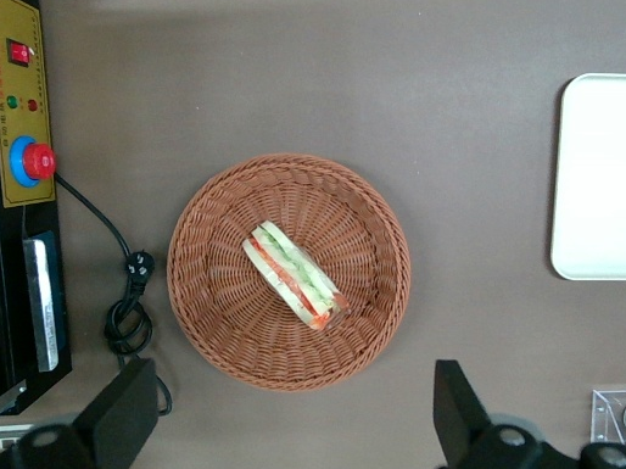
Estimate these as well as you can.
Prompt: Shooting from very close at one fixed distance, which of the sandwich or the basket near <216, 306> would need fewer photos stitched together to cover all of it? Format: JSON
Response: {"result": "the sandwich"}

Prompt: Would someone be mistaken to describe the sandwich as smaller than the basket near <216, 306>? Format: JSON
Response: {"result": "no"}

